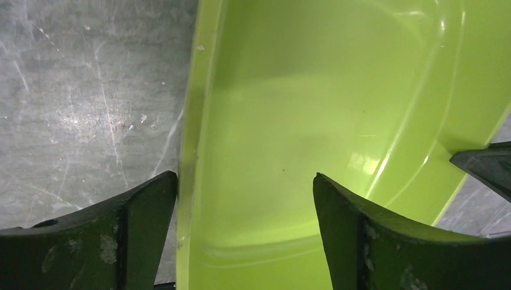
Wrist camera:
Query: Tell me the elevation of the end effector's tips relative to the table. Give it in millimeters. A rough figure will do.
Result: 98 mm
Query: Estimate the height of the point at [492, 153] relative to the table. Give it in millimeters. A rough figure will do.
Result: 89 mm
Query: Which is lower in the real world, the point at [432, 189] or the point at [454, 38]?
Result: the point at [454, 38]
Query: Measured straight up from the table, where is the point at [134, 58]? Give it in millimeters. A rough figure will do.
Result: 0 mm
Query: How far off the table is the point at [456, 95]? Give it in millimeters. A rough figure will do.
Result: 41 mm
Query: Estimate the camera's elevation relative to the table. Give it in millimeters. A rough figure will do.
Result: 215 mm
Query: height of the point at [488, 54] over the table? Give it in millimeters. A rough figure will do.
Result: 49 mm
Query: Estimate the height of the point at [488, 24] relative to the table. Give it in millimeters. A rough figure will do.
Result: 39 mm
